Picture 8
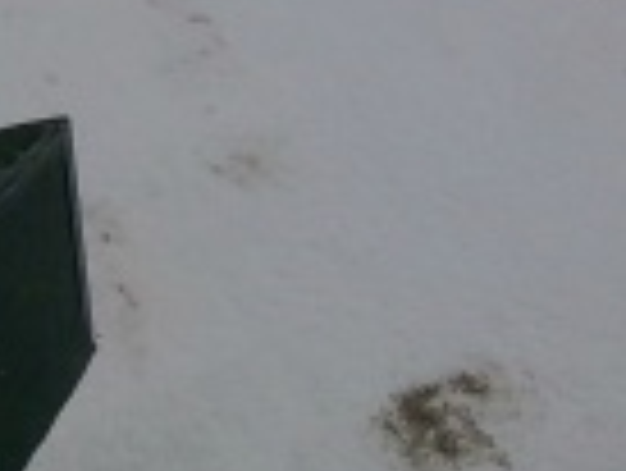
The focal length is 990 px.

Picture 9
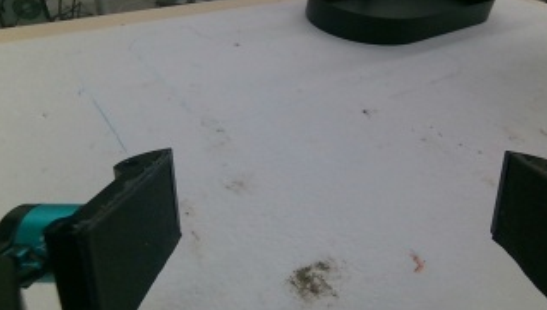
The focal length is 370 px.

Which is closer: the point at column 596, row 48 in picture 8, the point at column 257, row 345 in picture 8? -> the point at column 257, row 345 in picture 8
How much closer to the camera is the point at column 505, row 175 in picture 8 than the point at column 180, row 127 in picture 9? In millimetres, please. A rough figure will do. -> 40 millimeters
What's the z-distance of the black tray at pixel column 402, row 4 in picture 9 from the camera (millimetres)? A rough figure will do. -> approximately 517 millimeters
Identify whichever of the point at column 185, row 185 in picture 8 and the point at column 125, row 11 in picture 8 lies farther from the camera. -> the point at column 125, row 11 in picture 8
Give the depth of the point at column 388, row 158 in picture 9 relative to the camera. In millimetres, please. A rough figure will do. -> approximately 248 millimeters
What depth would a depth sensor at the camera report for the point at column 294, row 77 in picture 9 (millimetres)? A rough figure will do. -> approximately 329 millimeters
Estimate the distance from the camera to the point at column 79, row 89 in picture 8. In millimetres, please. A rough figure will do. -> approximately 229 millimeters
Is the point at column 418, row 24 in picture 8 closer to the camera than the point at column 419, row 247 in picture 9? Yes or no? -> no
